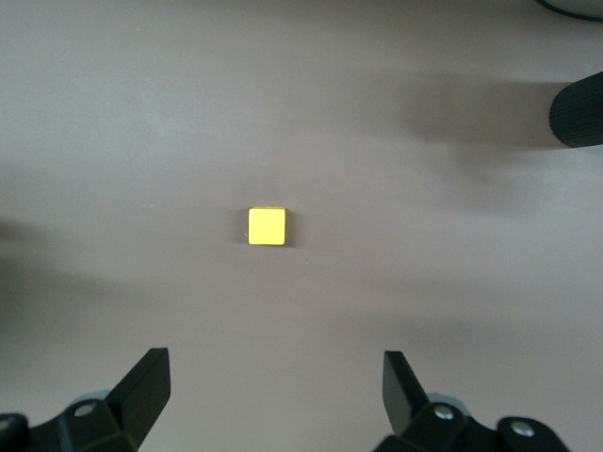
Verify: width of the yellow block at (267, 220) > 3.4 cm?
Yes.

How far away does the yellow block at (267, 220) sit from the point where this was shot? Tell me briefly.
The depth is 49.9 cm.

